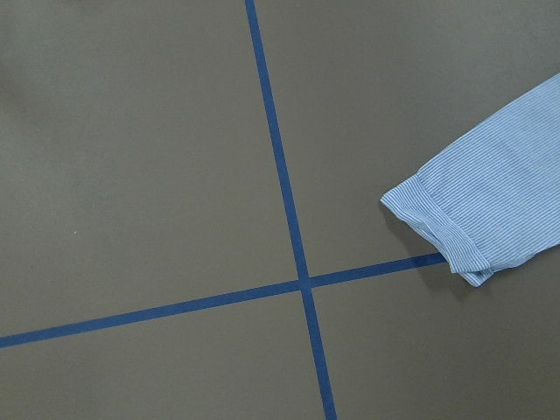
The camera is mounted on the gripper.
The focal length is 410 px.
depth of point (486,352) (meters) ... 0.357
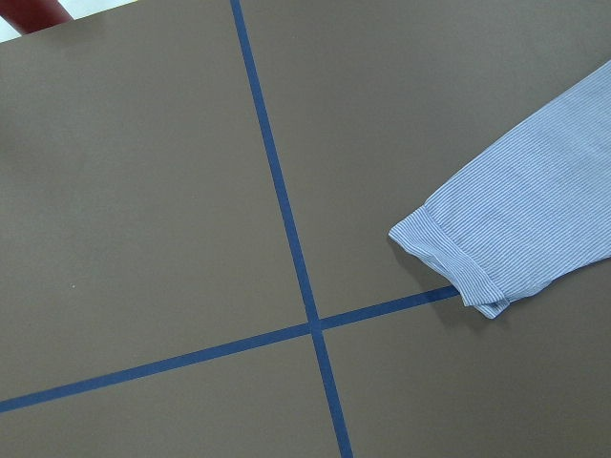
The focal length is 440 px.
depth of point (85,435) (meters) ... 0.397
